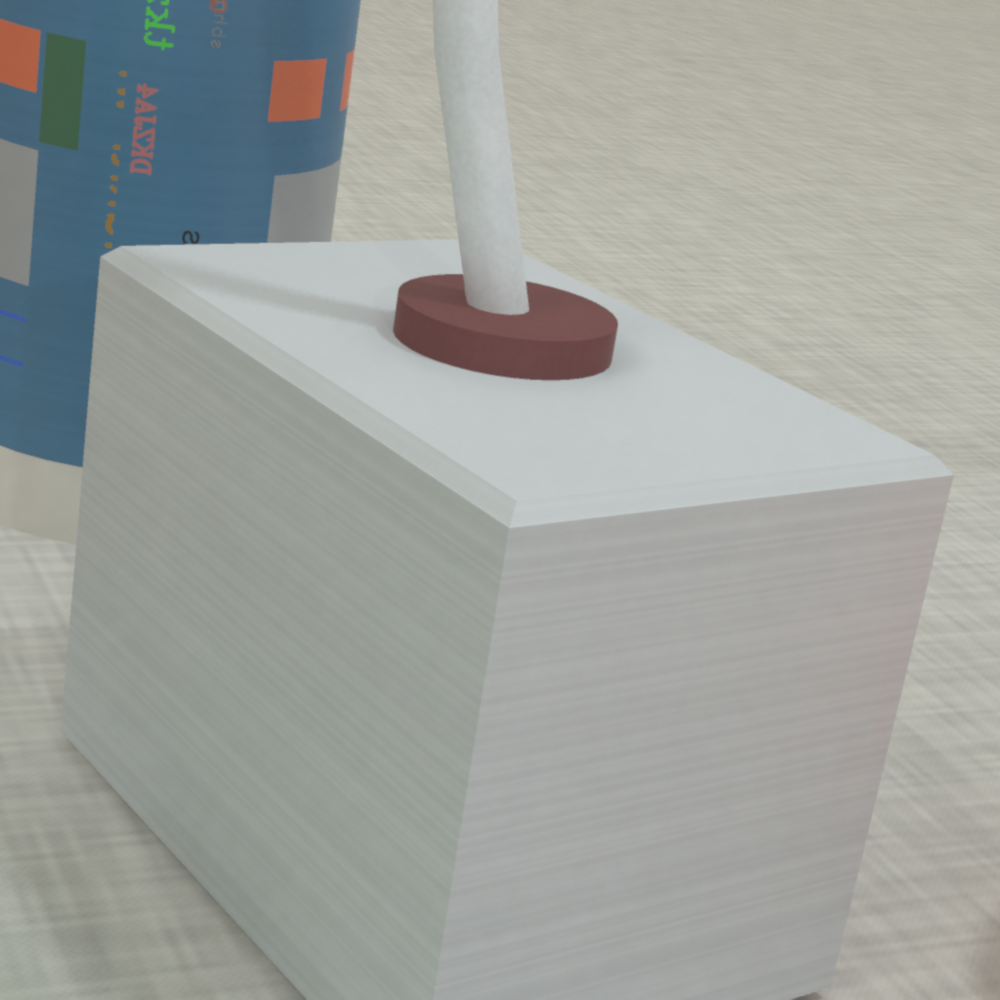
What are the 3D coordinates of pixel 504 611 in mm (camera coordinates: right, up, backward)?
(0, -12, -216)

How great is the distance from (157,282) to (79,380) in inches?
3.92

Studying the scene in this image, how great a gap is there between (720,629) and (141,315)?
91mm

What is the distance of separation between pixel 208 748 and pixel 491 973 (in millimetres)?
55

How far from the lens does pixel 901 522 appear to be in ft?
0.81

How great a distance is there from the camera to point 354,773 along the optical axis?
9.49 inches

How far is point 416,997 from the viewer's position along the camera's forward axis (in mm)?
234

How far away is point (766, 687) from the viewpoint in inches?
9.63

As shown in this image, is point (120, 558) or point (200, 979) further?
point (120, 558)

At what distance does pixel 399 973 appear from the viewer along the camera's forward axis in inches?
9.33

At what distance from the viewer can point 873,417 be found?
0.53 metres

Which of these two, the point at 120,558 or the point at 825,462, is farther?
the point at 120,558

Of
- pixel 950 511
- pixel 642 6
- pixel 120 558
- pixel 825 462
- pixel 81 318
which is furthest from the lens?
pixel 642 6

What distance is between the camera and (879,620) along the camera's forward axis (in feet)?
0.83

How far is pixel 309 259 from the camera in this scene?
0.29 m

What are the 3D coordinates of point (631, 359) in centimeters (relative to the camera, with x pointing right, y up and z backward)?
(1.7, 1.8, -26.8)

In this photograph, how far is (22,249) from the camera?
36.3 centimetres

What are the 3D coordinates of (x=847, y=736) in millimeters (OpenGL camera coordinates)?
(43, -29, -257)

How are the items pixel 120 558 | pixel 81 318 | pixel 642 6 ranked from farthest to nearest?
pixel 642 6 > pixel 81 318 > pixel 120 558

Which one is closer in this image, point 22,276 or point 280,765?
point 280,765

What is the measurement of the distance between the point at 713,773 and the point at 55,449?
170 mm

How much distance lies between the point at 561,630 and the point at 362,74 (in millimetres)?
694
